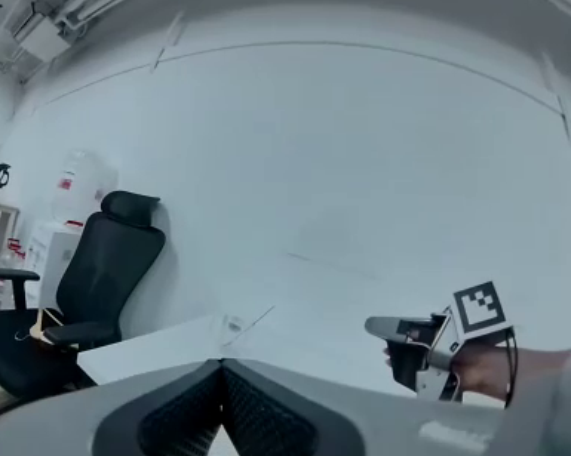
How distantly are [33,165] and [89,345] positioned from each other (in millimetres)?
2594

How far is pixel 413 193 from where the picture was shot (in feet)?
2.77

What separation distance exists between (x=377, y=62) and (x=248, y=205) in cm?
94.3

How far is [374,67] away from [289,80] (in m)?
0.41

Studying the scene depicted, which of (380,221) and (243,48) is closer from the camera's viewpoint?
(380,221)

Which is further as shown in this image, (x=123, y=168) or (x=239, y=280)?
(x=123, y=168)

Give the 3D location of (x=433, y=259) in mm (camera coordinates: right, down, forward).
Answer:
(547, 104, 785)

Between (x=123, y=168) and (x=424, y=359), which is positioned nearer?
(x=424, y=359)

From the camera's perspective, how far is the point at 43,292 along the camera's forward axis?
0.70 meters

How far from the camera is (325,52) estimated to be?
3.418ft

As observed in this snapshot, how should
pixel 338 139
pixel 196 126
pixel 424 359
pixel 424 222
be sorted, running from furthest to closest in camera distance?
pixel 196 126, pixel 338 139, pixel 424 222, pixel 424 359

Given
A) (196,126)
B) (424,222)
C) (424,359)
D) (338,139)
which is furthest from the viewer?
(196,126)

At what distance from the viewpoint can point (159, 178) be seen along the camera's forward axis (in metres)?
1.04

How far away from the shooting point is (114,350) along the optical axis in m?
0.32

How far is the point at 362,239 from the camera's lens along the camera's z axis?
838 mm

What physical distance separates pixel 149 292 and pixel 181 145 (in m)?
0.79

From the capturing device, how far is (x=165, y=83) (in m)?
1.21

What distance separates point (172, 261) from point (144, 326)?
0.38 metres

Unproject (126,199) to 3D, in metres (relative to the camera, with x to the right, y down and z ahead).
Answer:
(-0.769, -0.162, 0.922)

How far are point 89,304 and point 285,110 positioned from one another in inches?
50.55

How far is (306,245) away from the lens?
86.2cm

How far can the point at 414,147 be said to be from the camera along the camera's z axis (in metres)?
0.88

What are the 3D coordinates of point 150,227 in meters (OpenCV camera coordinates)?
(-0.612, -0.013, 0.900)
